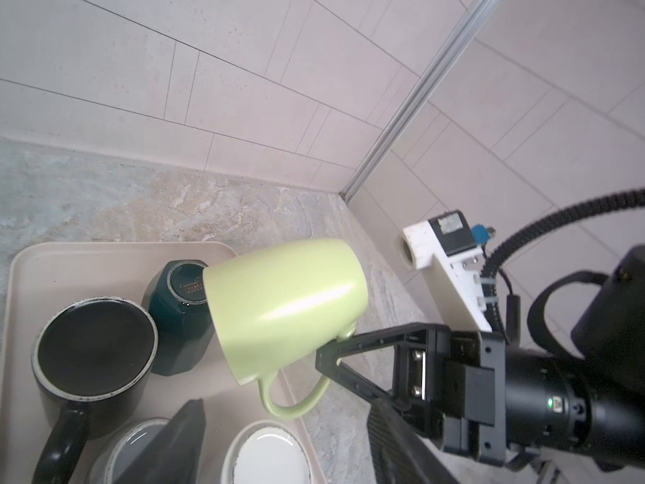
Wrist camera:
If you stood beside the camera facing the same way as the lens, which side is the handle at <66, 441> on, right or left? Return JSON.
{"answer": "left"}
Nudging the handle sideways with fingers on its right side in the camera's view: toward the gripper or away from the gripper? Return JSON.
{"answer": "away from the gripper"}
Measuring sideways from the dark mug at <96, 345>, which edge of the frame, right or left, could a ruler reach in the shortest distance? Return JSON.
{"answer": "left"}
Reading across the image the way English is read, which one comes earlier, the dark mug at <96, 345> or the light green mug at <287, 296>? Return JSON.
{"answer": "the dark mug"}
